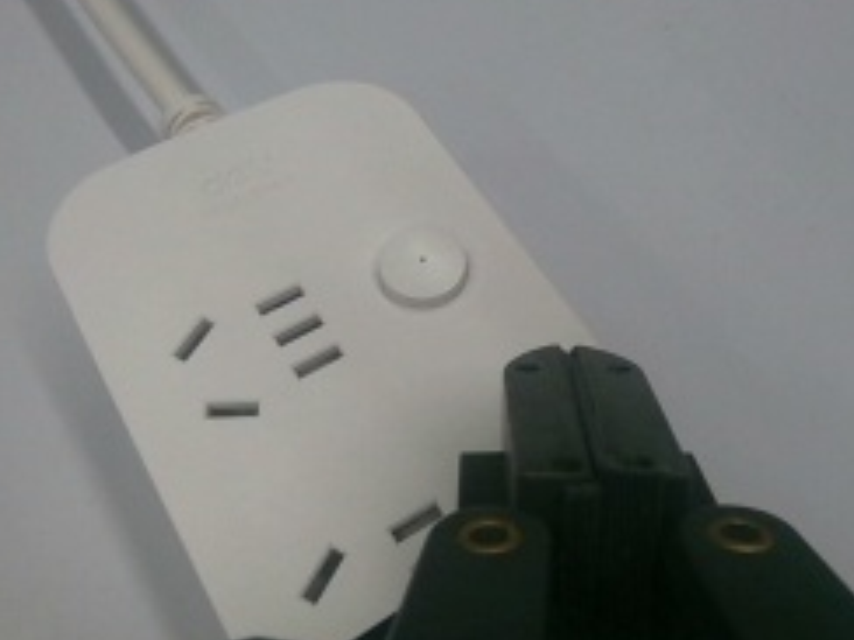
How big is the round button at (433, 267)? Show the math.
Real span ≈ 1.5 cm
Endpoints: (376, 267), (467, 267)
Span in the image = 467 - 376 = 91 px
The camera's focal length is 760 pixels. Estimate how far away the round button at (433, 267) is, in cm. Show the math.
Distance from the camera = focal length × real span / span in the image = 760 × 1.5 / 91 = 12.5 cm
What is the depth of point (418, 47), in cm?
19.1
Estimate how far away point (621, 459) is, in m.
0.07
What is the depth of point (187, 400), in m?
0.11
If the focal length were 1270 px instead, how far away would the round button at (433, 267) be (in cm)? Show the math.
Distance from the camera = focal length × real span / span in the image = 1270 × 1.5 / 91 = 20.9 cm
